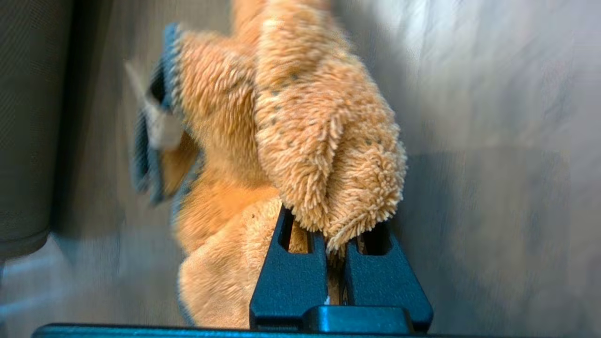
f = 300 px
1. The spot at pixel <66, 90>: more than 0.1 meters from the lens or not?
yes
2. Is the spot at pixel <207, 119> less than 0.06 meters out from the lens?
no
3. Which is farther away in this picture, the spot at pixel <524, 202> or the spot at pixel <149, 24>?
the spot at pixel <149, 24>
